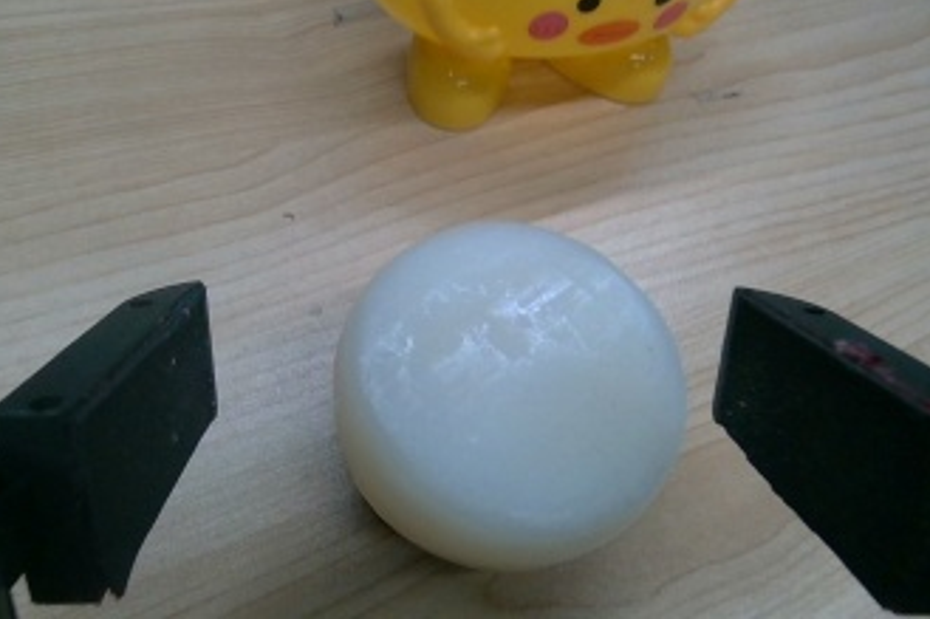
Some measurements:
Operator: Any idea how wide the white ball at (513, 394) is? Reply in plain English.
Robot: Edge to edge, the white ball at (513, 394) spans 64 mm.
Operator: Estimate how far from the lens the white ball at (513, 394) is. Reply in plain English.
Robot: The depth of the white ball at (513, 394) is 105 mm.
